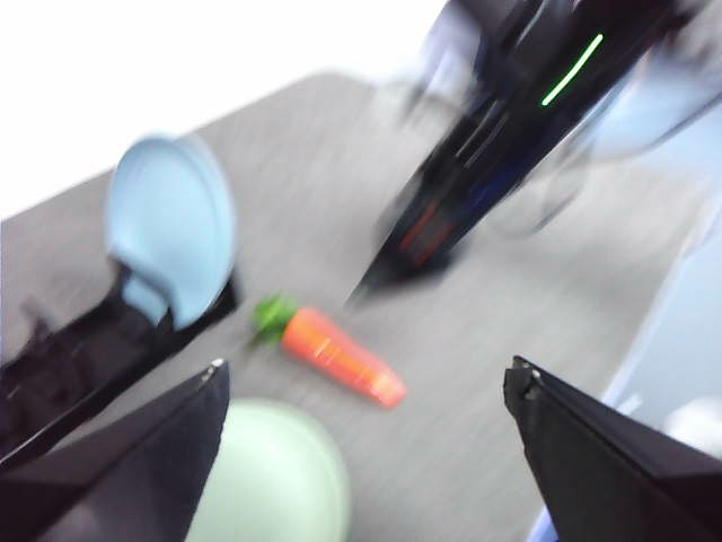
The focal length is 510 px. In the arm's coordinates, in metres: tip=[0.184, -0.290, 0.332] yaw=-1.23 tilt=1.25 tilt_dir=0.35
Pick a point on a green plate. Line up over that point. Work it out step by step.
Green plate: pixel (272, 480)
Going straight down, the gripper lands: below the picture
Offset right in the picture ≈ -0.090 m
Offset up in the picture ≈ 0.147 m
Picture right, in the arm's axes = (cos(yaw), sin(yaw)) = (cos(-1.23), sin(-1.23)) = (0.334, -0.942)
Picture up, in the arm's axes = (-sin(yaw), cos(yaw)) = (0.942, 0.334)
Move = offset right * picture right + offset up * picture up = -0.090 * (0.334, -0.942) + 0.147 * (0.942, 0.334) = (0.108, 0.134) m
New position = tip + move = (0.184, -0.290) + (0.108, 0.134) = (0.292, -0.156) m
Distance to move = sqrt(0.108^2 + 0.134^2) = 0.172 m
Lined up before the move (within 0.02 m)? 0.172 >= 0.02, so no
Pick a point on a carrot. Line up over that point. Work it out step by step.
Carrot: pixel (340, 353)
Going straight down, the gripper lands: below the picture
Offset right in the picture ≈ -0.036 m
Offset up in the picture ≈ 0.267 m
Picture right, in the arm's axes = (cos(yaw), sin(yaw)) = (cos(-1.23), sin(-1.23)) = (0.334, -0.942)
Picture up, in the arm's axes = (-sin(yaw), cos(yaw)) = (0.942, 0.334)
Move = offset right * picture right + offset up * picture up = -0.036 * (0.334, -0.942) + 0.267 * (0.942, 0.334) = (0.239, 0.123) m
New position = tip + move = (0.184, -0.290) + (0.239, 0.123) = (0.423, -0.167) m
Distance to move = sqrt(0.239^2 + 0.123^2) = 0.269 m
Lined up before the move (within 0.02 m)? 0.269 >= 0.02, so no
